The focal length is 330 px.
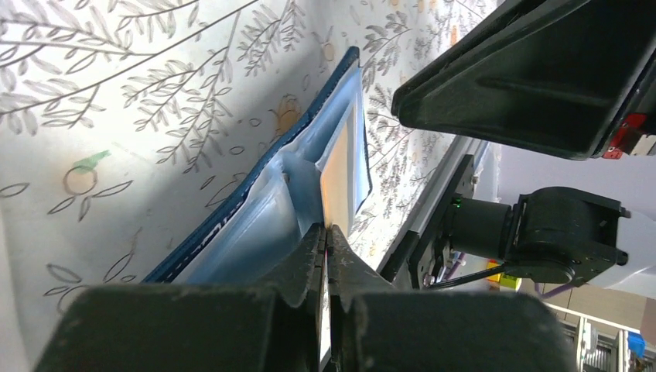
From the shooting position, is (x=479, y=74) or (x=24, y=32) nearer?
(x=24, y=32)

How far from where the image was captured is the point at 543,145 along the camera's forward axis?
0.142m

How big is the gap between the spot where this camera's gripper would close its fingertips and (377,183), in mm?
108

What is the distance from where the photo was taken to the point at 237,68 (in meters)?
0.133

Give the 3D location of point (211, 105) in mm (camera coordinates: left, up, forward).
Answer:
(45, 32, 127)

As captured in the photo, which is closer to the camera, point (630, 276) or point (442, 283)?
point (630, 276)

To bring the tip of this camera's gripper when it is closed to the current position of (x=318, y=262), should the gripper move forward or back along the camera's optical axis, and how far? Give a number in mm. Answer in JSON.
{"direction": "back", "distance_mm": 49}

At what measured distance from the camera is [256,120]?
14.6 cm

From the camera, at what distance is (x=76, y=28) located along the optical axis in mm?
90

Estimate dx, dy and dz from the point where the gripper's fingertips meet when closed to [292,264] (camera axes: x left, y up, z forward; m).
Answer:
(0.008, -0.003, -0.053)

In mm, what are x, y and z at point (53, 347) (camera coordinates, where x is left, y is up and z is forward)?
(26, -15, 31)

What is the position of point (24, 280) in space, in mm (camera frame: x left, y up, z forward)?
(82, -24, 88)

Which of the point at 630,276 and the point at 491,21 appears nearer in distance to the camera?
the point at 491,21

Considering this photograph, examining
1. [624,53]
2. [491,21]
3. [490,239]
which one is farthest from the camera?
[490,239]

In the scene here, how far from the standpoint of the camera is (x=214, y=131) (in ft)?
0.425

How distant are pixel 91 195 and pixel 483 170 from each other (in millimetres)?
543

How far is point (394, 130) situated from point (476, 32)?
11.9 cm

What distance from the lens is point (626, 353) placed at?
3.185 meters

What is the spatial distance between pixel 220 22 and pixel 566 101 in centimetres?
14.1

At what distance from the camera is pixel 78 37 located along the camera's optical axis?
3.56 inches

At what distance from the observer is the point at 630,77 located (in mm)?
121

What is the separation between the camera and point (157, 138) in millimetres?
112

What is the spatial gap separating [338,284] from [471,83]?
10.4 cm

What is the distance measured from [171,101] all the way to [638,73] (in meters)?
0.167

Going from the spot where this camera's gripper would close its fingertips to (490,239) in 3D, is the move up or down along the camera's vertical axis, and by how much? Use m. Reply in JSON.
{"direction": "down", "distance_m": 0.033}

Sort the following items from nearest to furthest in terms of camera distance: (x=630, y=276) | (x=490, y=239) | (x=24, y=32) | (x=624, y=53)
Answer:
(x=24, y=32)
(x=624, y=53)
(x=630, y=276)
(x=490, y=239)

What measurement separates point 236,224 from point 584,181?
684 mm
